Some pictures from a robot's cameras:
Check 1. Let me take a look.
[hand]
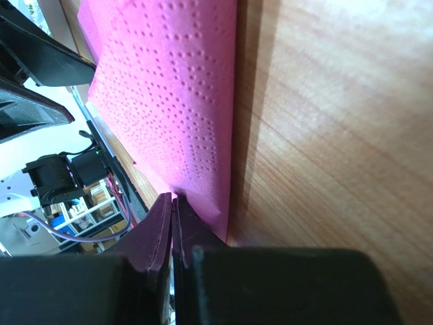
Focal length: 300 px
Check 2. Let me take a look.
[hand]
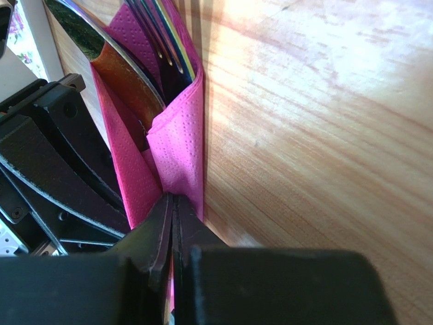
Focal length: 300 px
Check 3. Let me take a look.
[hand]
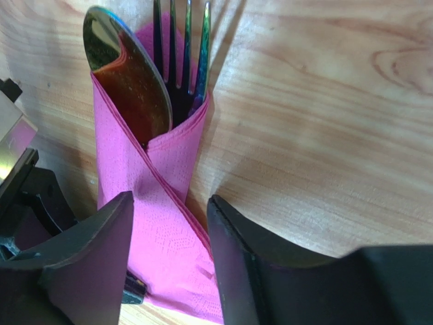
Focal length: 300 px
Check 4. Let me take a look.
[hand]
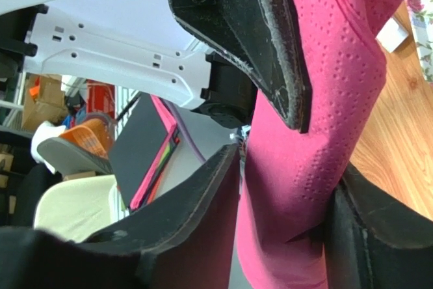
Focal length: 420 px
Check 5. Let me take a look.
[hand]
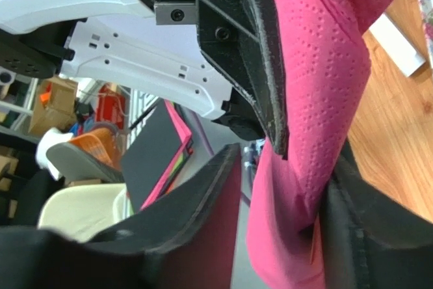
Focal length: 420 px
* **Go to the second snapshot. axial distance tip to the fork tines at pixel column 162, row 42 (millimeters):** 11
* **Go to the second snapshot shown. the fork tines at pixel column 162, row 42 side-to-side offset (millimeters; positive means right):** -3
